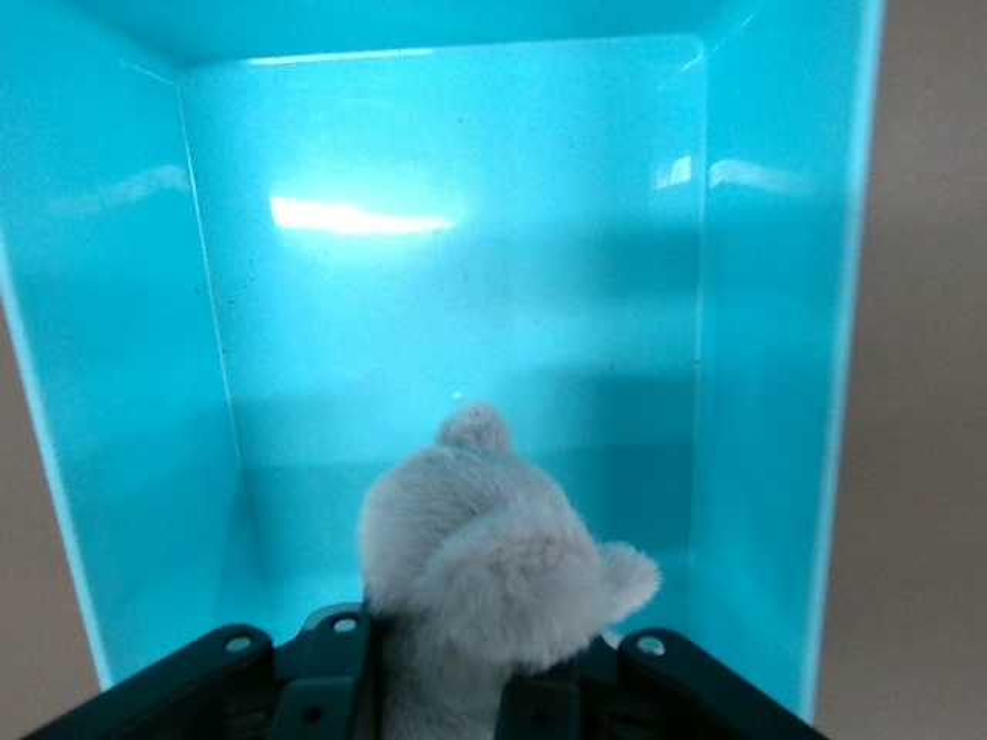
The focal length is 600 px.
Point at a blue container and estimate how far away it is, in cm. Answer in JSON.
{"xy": [299, 224], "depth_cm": 26.0}
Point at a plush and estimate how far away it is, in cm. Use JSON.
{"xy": [491, 585], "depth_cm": 11.2}
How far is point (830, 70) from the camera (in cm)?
16.8
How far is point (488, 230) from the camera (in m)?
0.26
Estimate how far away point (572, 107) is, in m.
0.25
